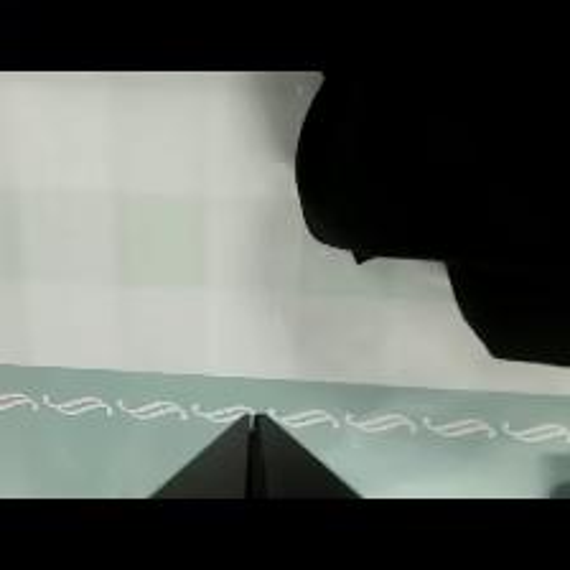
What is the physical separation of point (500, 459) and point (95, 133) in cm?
24.7

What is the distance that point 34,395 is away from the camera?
29.3cm

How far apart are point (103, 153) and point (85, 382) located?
112 millimetres

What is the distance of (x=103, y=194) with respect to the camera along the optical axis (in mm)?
257

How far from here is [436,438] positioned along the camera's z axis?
0.959 feet

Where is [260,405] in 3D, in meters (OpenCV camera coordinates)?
(0.007, 0.044, 0.290)

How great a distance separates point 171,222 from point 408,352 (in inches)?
4.99

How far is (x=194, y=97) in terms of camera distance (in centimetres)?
24.1

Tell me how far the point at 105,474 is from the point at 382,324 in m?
0.163

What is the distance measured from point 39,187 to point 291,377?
0.145 m

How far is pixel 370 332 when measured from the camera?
0.275m

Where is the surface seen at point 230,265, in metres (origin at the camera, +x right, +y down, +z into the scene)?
(-0.008, -0.023, 0.266)

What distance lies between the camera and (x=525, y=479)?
0.296 metres

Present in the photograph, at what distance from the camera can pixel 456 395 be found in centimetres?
28.3

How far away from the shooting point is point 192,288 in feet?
0.888

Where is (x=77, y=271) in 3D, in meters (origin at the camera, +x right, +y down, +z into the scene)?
(-0.078, -0.021, 0.269)

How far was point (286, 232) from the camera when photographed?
26.0 cm

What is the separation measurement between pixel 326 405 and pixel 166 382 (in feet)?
0.263
